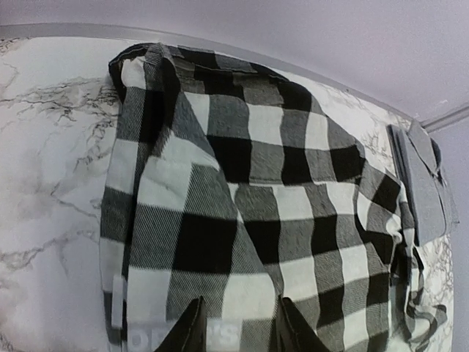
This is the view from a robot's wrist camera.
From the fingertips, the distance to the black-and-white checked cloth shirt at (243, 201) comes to 4.6 inches.
